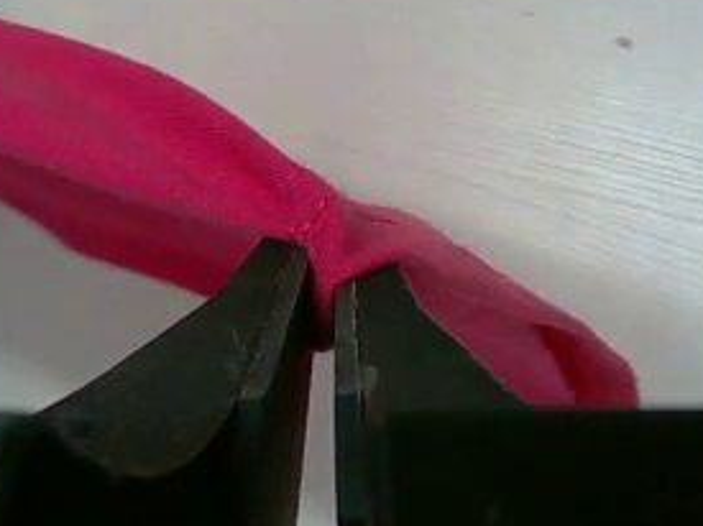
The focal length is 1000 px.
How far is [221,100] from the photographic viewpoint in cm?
61.1

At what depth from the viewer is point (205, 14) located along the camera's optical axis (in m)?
0.624

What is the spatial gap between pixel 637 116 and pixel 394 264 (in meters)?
0.422

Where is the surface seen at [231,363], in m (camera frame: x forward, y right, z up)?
(0.094, -0.011, -0.009)

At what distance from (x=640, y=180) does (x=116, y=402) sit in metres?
0.459

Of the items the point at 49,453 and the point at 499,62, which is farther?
the point at 499,62

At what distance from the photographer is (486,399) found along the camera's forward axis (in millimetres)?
84

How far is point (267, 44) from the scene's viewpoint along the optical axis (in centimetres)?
60.5

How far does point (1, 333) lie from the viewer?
63.9cm

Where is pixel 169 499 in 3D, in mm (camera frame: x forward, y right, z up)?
(58, -10, -13)

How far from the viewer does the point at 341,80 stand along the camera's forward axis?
58.2cm

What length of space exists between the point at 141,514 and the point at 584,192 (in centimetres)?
48.7

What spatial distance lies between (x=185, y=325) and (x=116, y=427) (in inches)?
1.07

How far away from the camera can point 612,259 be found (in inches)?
19.99

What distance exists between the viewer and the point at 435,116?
55.6cm

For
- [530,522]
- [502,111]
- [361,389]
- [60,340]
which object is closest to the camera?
[530,522]

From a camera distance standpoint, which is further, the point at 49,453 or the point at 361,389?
the point at 361,389

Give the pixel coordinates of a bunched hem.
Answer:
(320, 215)
